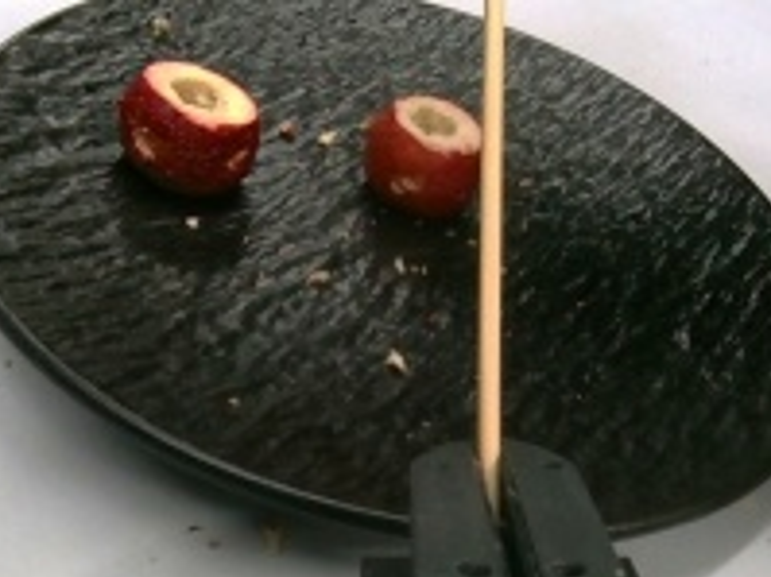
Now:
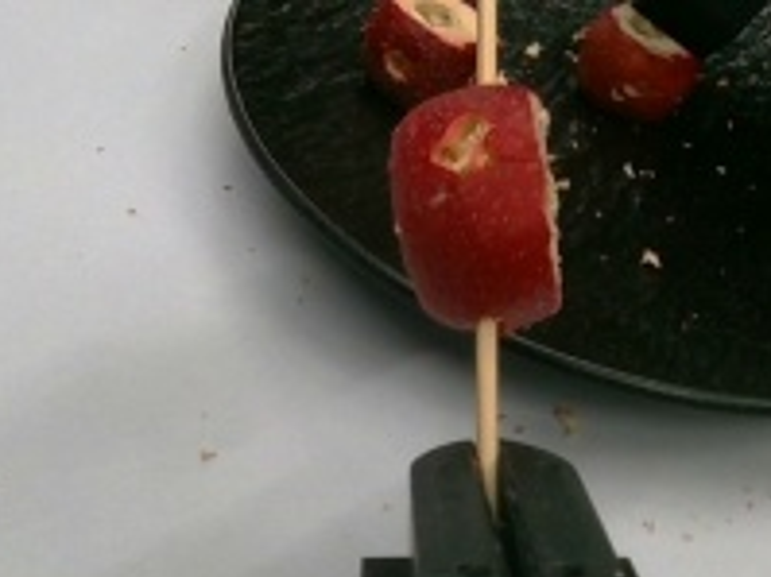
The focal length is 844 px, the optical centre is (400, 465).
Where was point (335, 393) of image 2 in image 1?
[5, 493]
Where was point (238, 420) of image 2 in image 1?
out of view
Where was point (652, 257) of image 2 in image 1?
[398, 359]
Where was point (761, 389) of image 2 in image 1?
hidden
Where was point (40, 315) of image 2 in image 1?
out of view
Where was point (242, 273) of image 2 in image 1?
out of view
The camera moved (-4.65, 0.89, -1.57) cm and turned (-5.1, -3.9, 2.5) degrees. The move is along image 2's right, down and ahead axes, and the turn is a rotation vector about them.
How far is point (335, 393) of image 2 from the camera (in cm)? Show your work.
In image 1: (5, 493)
Lens distortion: small
Corrected for the turn = (5, 493) rotated by (5.1, 3.9, -2.5) degrees = (73, 434)
Parallax in x = 73 - 335 = -262 px
Pixels from centre = 73 - 400 = -327 px
Depth = (focal length · move right - pixels from centre · move ahead) / parallax = (844 · (-4.65) - (-327) · (-1.57)) / (-262) = (-3924.6 - 513.39) / (-262) = -4437.99 / (-262) = 16.9 cm
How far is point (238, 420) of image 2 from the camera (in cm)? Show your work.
In image 1: out of view, so can't triangulate
Depth by eye ≈ 16.1 cm
